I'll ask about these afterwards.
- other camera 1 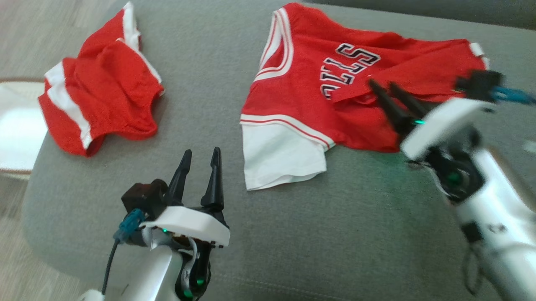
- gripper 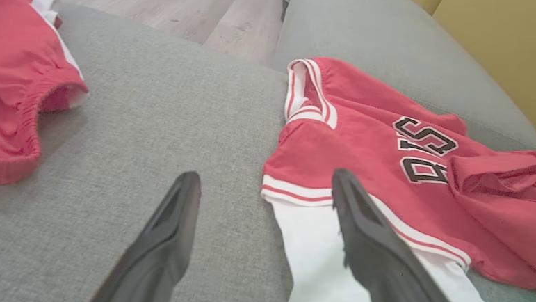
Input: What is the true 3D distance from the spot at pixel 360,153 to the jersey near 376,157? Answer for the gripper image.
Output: 1.6 cm
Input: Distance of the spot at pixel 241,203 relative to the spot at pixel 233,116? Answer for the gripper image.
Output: 10.1 cm
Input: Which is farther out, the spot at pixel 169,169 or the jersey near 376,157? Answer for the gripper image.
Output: the jersey near 376,157
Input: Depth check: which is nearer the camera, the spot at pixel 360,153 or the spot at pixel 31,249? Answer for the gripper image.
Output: the spot at pixel 31,249
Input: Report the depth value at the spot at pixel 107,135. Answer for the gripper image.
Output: 23.4 cm
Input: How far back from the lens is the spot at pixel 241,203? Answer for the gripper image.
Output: 22.6 cm
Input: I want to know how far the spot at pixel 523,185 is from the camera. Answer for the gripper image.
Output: 25.8 cm
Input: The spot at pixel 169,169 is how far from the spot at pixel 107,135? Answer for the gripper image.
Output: 5.1 cm
